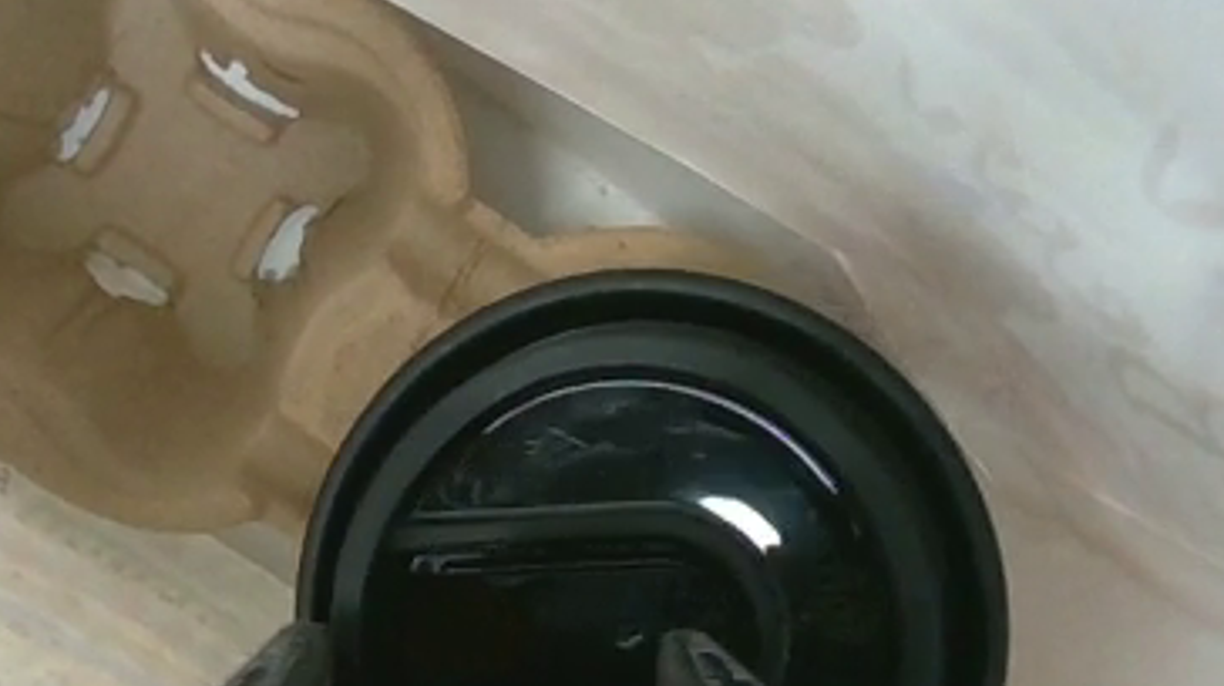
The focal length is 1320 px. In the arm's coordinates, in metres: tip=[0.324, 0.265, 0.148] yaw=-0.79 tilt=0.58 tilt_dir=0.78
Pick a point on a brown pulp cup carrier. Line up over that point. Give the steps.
Brown pulp cup carrier: at (132, 200)
Spot straight below the gripper: (492, 639)
Gap right in the picture ≈ -0.070 m
Gap up in the picture ≈ 0.041 m
Picture right, in the arm's axes = (cos(yaw), sin(yaw)) = (cos(-0.79), sin(-0.79)) = (0.704, -0.710)
Picture up, in the arm's axes = (-sin(yaw), cos(yaw)) = (0.710, 0.704)
Move = gap right * picture right + gap up * picture up = -0.070 * (0.704, -0.710) + 0.041 * (0.710, 0.704) = (-0.020, 0.079) m
New position = tip + move = (0.324, 0.265) + (-0.020, 0.079) = (0.304, 0.344) m
Distance to move = sqrt((-0.020)^2 + 0.079^2) = 0.081 m
Lined up before the move (within 0.02 m)? 0.081 >= 0.02, so no
